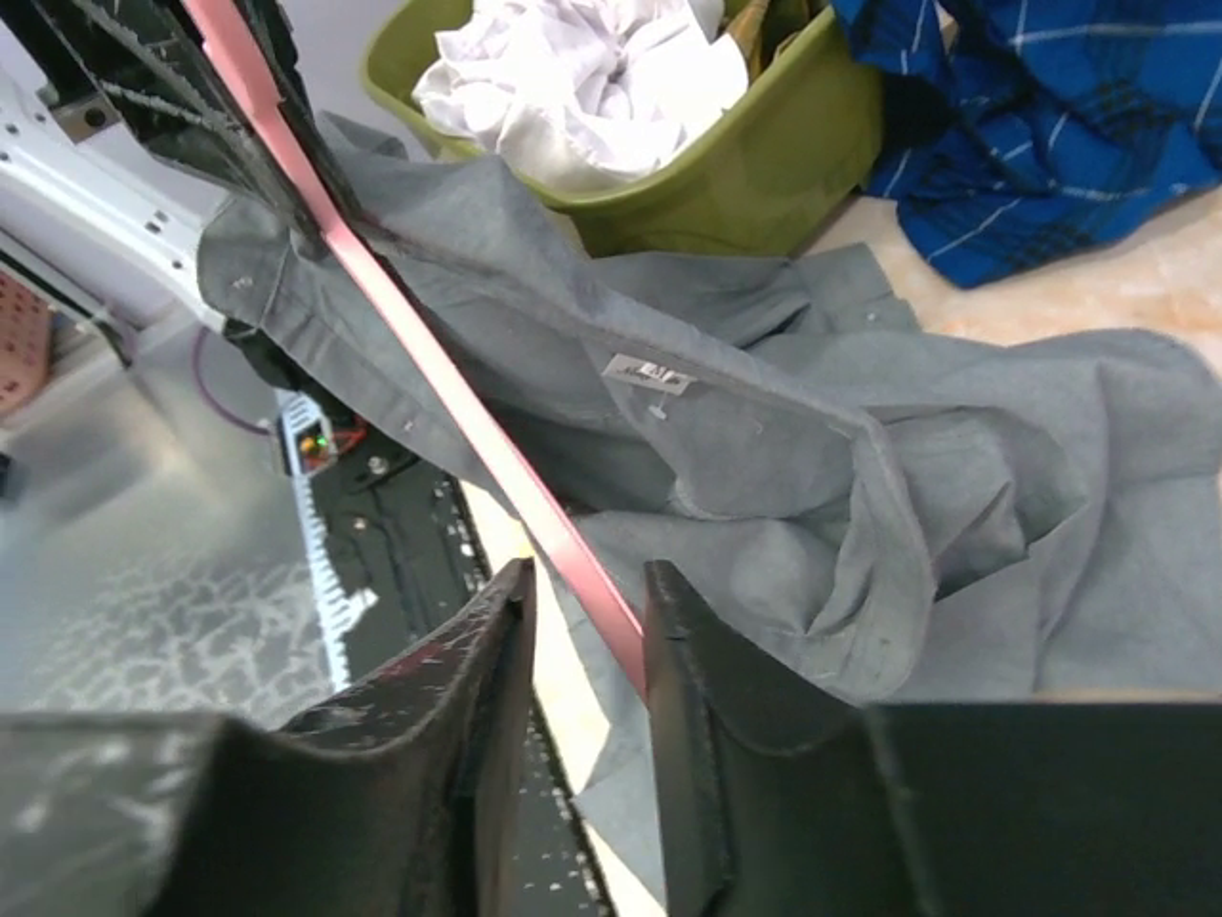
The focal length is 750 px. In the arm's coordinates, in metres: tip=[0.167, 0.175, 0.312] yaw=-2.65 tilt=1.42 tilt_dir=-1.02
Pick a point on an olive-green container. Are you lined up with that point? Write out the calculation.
Olive-green container: at (753, 190)
Where the gripper would land if lowered straight down: (592, 566)
Error right in the image ≈ 0.031 m
Error up in the image ≈ 0.318 m
Image right, in the arm's axes = (cos(yaw), sin(yaw)) = (cos(-2.65), sin(-2.65)) = (-0.882, -0.472)
Image up, in the arm's axes = (-sin(yaw), cos(yaw)) = (0.472, -0.882)
Move = error right * image right + error up * image up = 0.031 * (-0.882, -0.472) + 0.318 * (0.472, -0.882) = (0.123, -0.295) m
New position = tip + move = (0.167, 0.175) + (0.123, -0.295) = (0.290, -0.120) m
Distance to move = sqrt(0.123^2 + (-0.295)^2) = 0.320 m
Lined up (within 0.02 m)? 0.320 >= 0.02, so no
